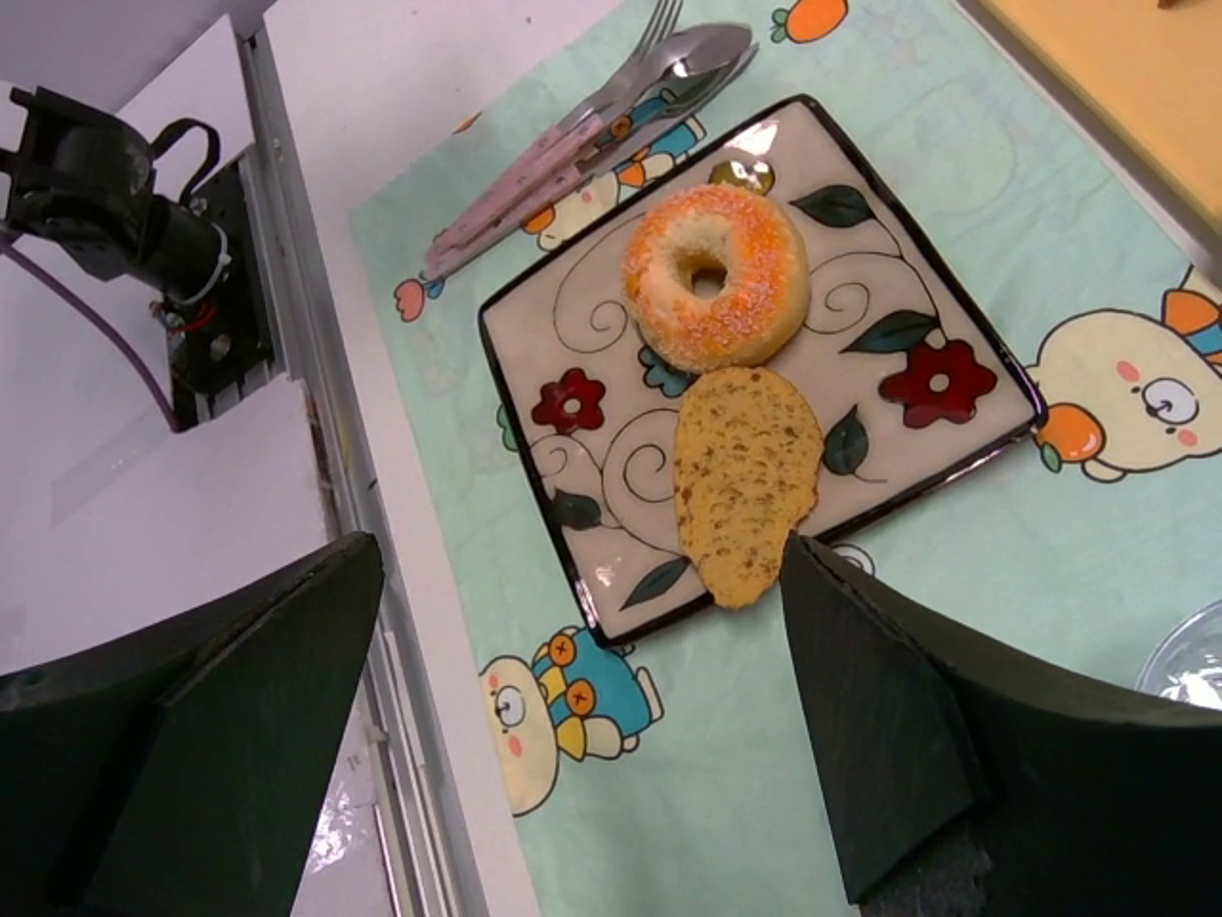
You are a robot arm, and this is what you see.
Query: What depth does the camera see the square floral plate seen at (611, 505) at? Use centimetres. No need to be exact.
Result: 36 centimetres
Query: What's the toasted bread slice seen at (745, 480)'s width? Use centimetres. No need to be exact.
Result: 6 centimetres
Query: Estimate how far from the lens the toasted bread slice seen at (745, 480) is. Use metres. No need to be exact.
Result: 0.31 metres
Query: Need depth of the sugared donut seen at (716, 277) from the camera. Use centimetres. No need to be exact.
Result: 35 centimetres
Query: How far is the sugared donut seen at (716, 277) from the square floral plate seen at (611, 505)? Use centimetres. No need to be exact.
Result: 12 centimetres
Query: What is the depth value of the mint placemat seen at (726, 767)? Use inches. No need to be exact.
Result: 12 inches
